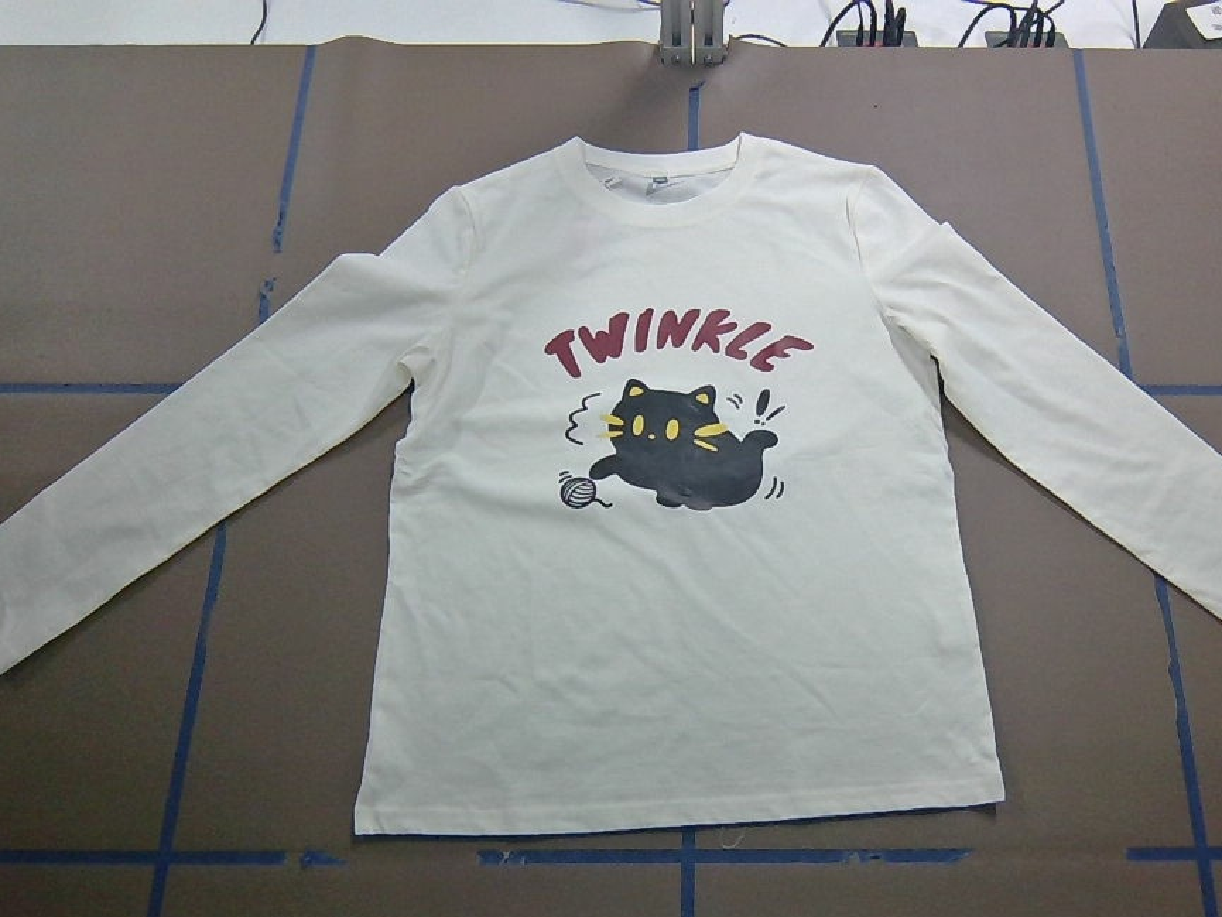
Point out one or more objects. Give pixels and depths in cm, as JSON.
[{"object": "aluminium frame post", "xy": [692, 33], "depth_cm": 99.3}]
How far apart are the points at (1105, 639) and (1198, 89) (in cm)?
60.8
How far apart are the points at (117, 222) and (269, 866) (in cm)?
63.1
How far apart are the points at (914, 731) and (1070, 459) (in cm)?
28.3
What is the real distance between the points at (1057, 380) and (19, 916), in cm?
94.5
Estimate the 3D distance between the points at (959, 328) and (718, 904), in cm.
54.1
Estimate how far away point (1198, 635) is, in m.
0.82
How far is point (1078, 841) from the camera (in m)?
0.77
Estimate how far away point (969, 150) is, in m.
1.00
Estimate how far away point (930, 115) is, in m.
1.02
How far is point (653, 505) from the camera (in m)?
0.85
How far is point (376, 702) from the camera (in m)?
0.79
